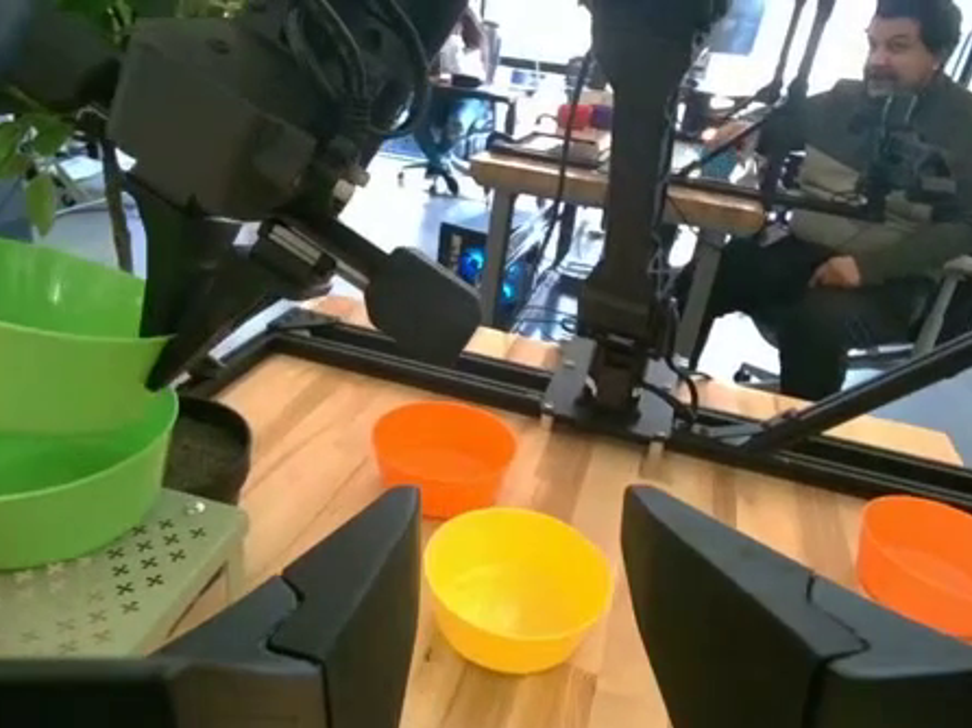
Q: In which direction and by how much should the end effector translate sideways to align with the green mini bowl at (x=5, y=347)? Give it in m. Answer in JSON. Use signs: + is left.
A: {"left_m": 0.161}
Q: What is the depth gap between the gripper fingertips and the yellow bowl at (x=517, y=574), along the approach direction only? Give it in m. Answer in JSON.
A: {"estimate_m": 0.329}
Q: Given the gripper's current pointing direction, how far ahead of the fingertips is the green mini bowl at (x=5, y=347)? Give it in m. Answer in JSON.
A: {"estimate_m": 0.125}
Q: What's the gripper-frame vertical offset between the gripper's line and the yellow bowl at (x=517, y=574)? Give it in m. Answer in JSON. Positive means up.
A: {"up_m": -0.230}
